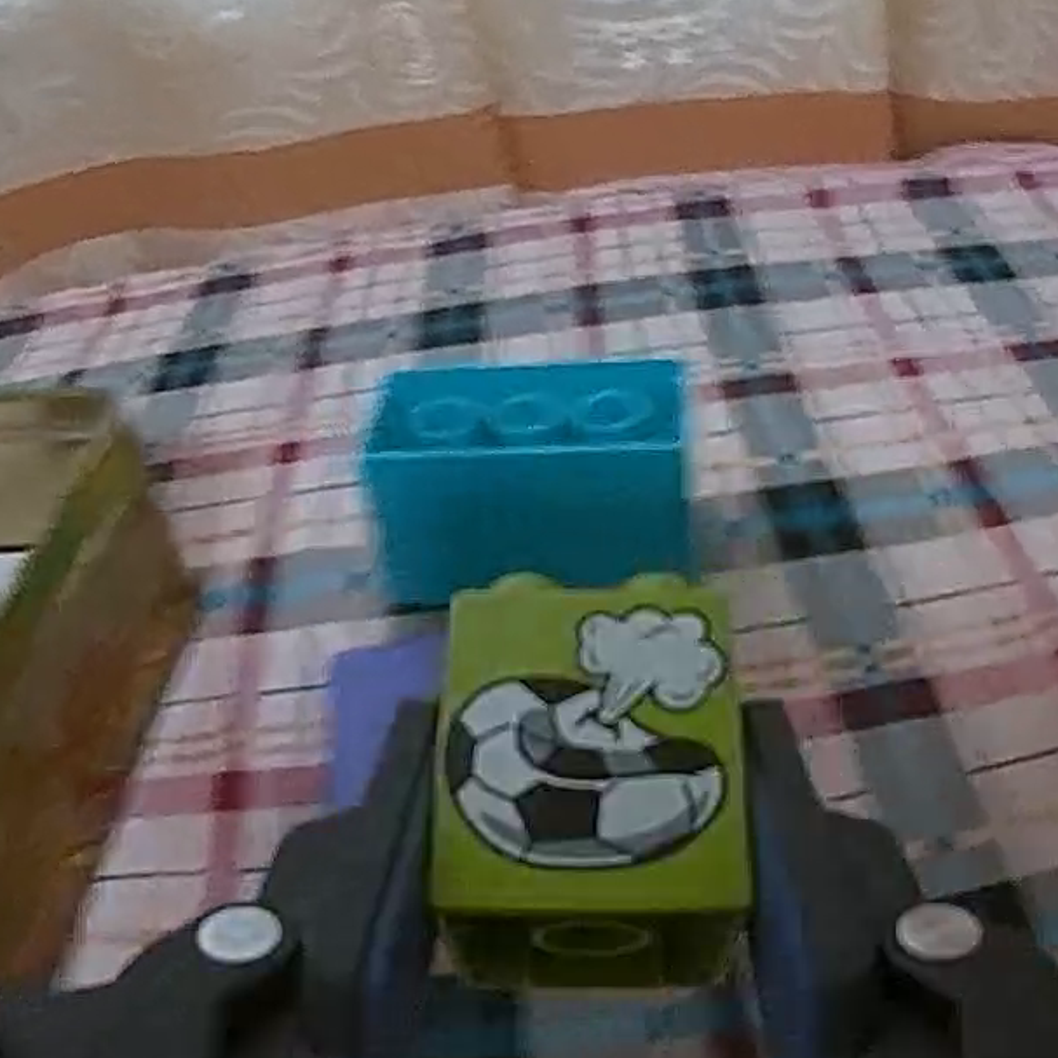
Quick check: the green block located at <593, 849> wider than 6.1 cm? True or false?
false

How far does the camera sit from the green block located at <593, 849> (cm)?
9.8 cm

